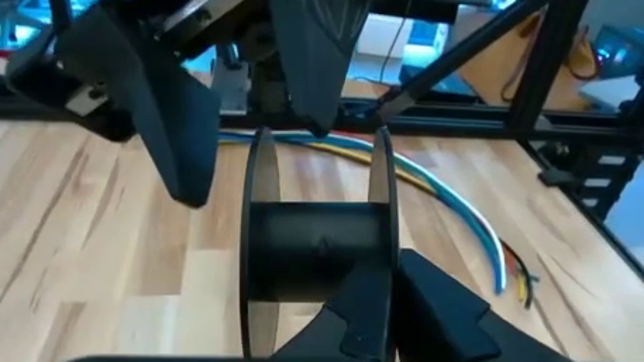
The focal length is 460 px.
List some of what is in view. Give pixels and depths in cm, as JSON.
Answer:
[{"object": "small dark spool", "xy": [316, 254], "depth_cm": 11.4}]

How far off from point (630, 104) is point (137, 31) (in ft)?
2.641

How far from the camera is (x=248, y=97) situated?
605 millimetres

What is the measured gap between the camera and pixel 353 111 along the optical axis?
24.81 inches

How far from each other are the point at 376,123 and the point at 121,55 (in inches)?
18.99

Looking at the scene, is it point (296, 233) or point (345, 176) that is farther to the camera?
point (345, 176)

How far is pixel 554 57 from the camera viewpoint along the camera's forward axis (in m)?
0.602

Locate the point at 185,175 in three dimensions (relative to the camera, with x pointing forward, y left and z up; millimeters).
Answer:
(143, 42, 2)

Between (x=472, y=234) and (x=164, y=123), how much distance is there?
399mm

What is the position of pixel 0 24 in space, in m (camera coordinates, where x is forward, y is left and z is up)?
(2.649, 1.818, 0.885)

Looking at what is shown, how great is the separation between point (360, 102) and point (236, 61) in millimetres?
200

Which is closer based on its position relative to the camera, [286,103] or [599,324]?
[599,324]

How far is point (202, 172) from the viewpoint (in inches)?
6.03

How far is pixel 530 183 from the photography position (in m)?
0.577

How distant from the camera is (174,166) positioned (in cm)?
14.1

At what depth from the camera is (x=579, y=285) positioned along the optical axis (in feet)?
1.417

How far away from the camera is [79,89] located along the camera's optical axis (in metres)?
0.195

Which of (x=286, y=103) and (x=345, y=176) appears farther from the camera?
(x=286, y=103)
